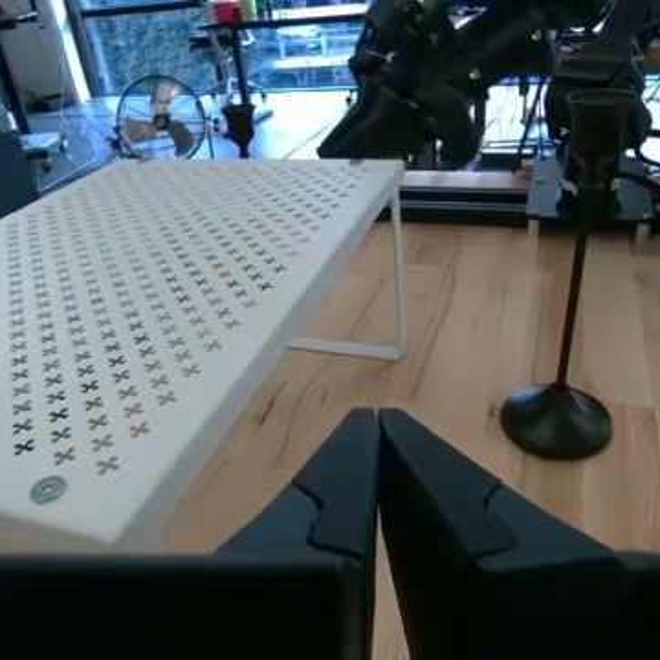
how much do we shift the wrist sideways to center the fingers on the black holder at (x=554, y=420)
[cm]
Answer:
Roughly 13.8cm to the right for the black holder at (x=554, y=420).
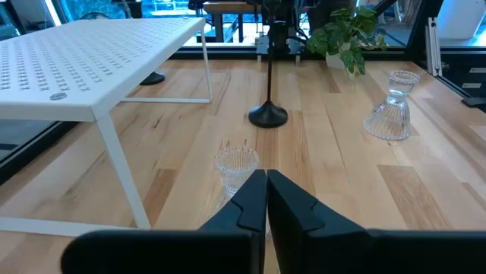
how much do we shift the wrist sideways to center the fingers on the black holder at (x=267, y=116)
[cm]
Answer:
Roughly 2.9cm to the right for the black holder at (x=267, y=116).
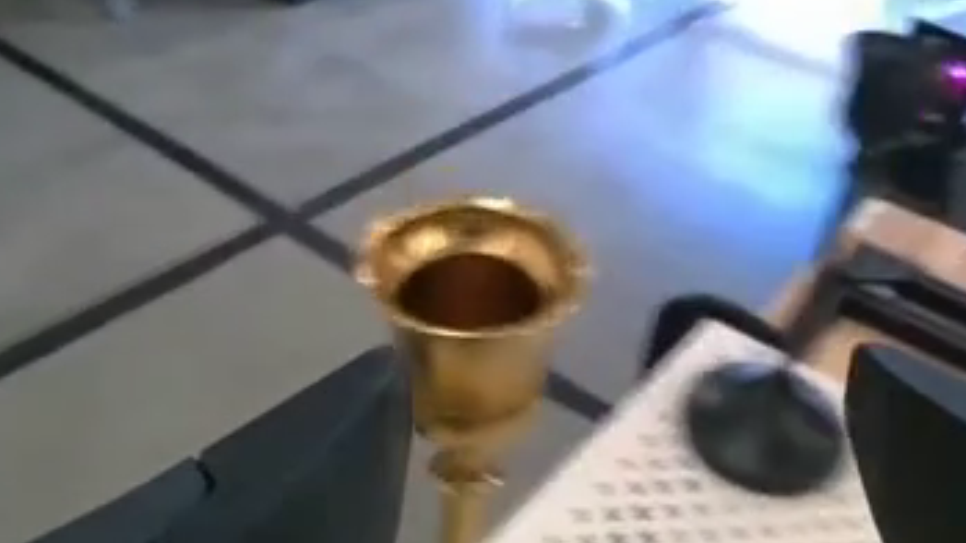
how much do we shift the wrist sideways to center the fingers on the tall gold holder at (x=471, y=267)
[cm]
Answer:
Roughly 2.2cm to the left for the tall gold holder at (x=471, y=267).
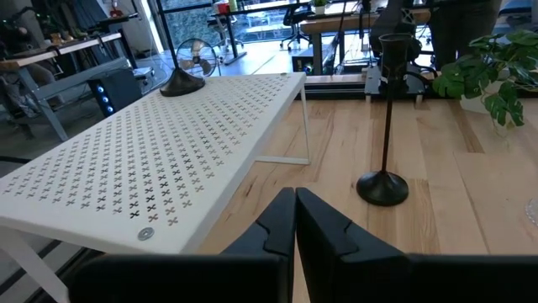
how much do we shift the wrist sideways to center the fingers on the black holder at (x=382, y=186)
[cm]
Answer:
Roughly 14.5cm to the right for the black holder at (x=382, y=186).
